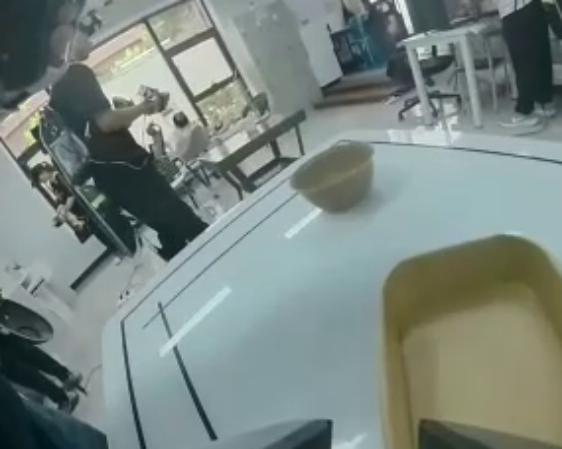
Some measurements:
Depth estimate for the spot at (399, 123), please. Reply in plain English.
Along the camera's viewing axis, the spot at (399, 123) is 9.1 ft out.
Give a pixel on a yellow container, and its distance along the optical axis in feet.
(511, 357), 0.4 ft
